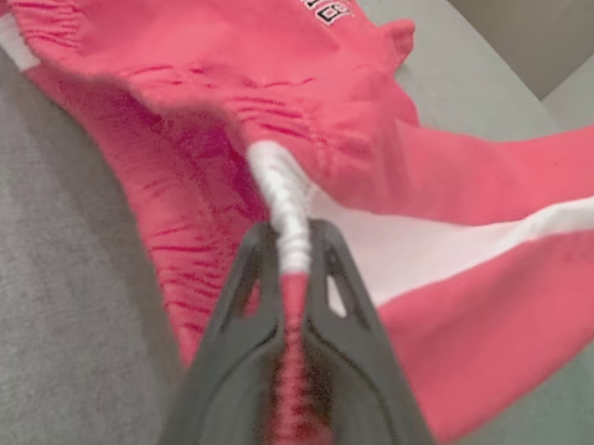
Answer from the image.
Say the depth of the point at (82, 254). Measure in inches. 6.8
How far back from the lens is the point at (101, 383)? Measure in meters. 0.158
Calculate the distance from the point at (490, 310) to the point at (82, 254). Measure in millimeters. 115
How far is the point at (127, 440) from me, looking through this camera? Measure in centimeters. 15.6
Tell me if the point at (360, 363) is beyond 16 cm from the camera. No.
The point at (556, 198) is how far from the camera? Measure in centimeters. 21.7
